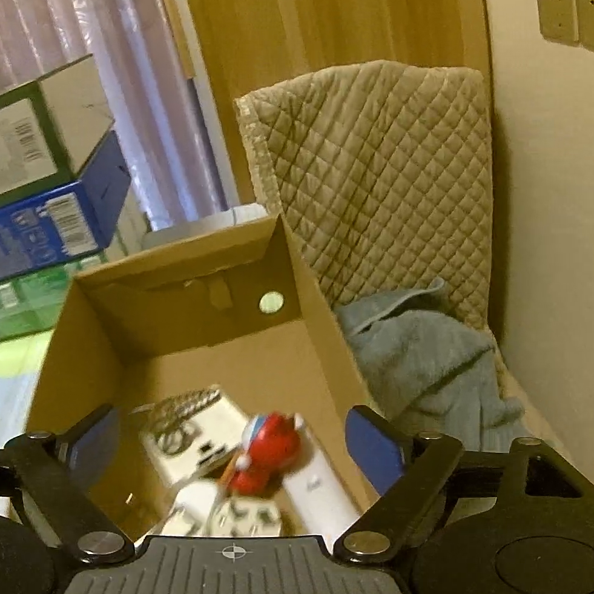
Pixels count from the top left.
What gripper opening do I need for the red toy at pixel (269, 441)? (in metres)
~0.039 m
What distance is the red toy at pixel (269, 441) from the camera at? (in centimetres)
~31.8 cm
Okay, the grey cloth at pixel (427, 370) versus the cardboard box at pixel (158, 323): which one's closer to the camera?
the cardboard box
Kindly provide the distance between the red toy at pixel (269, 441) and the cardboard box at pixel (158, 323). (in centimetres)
~20.1 cm
